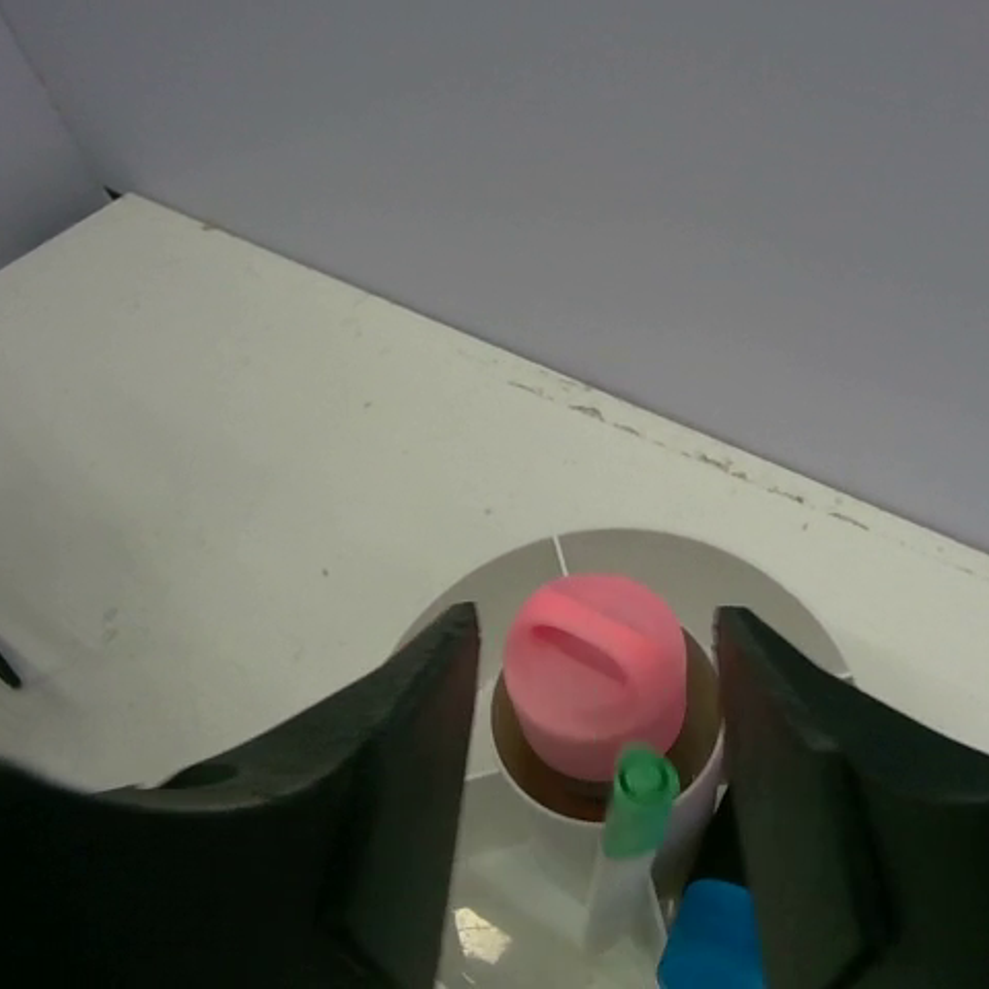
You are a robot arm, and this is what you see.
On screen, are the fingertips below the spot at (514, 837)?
no

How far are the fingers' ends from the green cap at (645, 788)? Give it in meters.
approximately 0.035 m

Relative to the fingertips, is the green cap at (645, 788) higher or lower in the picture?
lower

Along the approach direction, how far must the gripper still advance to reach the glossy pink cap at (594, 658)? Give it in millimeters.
approximately 8 mm

